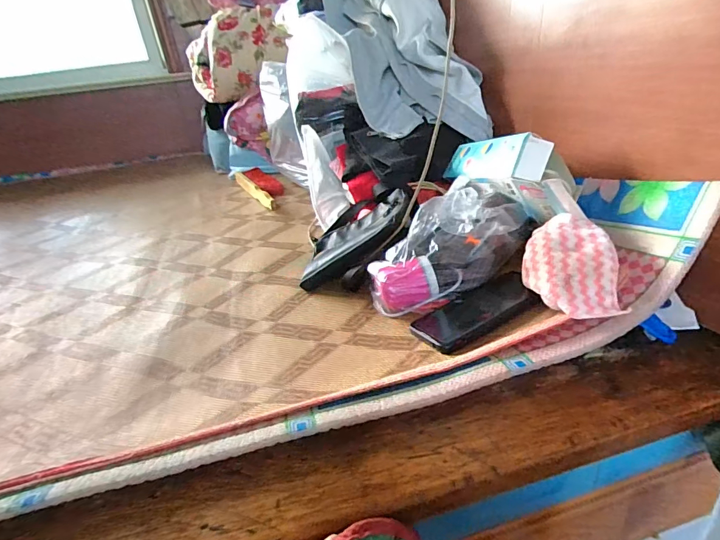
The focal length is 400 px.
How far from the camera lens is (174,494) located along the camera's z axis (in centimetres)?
32.0

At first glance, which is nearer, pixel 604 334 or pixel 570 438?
pixel 570 438

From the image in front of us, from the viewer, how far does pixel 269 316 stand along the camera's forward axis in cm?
58.2

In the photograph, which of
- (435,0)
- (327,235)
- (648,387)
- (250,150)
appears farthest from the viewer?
(250,150)

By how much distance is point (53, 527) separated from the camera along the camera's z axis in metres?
0.31

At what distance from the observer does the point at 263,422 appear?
1.193 feet

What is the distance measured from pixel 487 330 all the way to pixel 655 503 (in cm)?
26.2

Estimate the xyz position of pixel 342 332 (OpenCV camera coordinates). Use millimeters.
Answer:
(-23, 81, 518)

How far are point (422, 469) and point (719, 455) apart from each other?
0.28 meters

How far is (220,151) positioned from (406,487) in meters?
1.28

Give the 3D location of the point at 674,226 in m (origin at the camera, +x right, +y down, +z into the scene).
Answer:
(0.324, -0.045, 0.412)

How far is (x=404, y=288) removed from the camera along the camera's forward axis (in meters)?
0.50

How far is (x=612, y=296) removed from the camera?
0.41 meters

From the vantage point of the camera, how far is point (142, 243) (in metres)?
0.96

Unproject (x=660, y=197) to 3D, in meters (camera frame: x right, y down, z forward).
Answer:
(0.328, -0.079, 0.438)

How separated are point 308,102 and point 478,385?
70.3 cm

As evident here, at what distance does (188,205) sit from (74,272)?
1.212ft

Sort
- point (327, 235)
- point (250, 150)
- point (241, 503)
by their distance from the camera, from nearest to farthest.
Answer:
point (241, 503) < point (327, 235) < point (250, 150)

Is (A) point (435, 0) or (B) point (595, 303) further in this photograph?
(A) point (435, 0)

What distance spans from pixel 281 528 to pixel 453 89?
717 mm

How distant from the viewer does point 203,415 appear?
41.2 centimetres

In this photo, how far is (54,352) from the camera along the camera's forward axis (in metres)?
0.56

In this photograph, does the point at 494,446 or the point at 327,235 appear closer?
the point at 494,446
